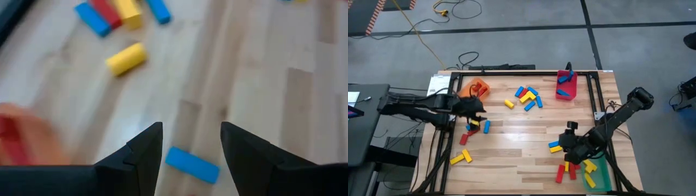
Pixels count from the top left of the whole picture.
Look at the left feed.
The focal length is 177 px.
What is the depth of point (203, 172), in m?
0.239
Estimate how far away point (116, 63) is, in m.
0.270
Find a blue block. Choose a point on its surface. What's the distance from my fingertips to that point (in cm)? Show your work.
Where the fingertips would meet: at (191, 130), depth: about 11.0 cm
Blue block: at (191, 164), depth: about 24.2 cm
Ahead = object depth - fingertip depth = 24.2 - 11.0 = 13.2 cm
Right of the fingertips: about 1.2 cm
Down from the fingertips: about 7.0 cm
Distance = sqrt(ahead^2 + right^2 + down^2) = sqrt(13.2^2 + 1.2^2 + 7.0^2) = 15.0 cm
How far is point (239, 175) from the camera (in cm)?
8.1
